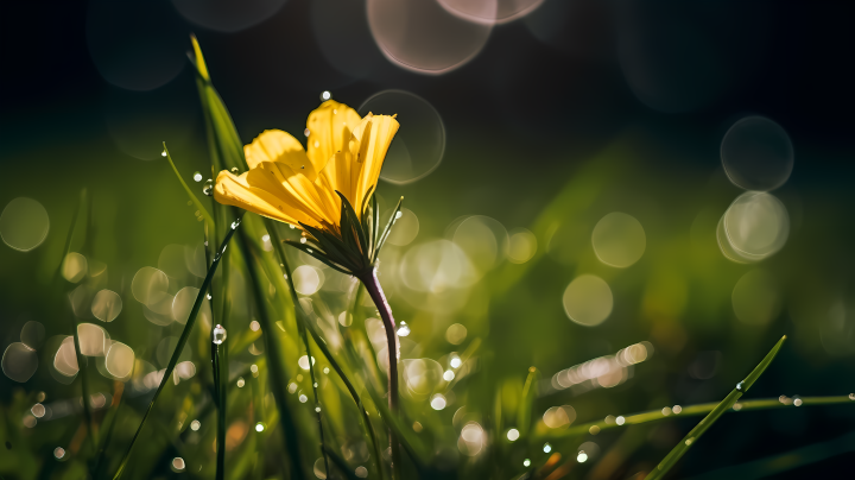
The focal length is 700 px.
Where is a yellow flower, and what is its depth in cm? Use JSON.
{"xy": [311, 169], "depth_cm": 11.2}
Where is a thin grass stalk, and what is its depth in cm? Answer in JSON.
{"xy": [75, 327], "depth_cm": 11.8}
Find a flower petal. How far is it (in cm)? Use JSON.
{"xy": [259, 200], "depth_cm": 10.2}
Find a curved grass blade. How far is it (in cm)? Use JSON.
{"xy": [188, 189], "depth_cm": 11.5}
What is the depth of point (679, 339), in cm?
17.5
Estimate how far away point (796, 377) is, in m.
0.152
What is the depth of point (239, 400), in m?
0.135
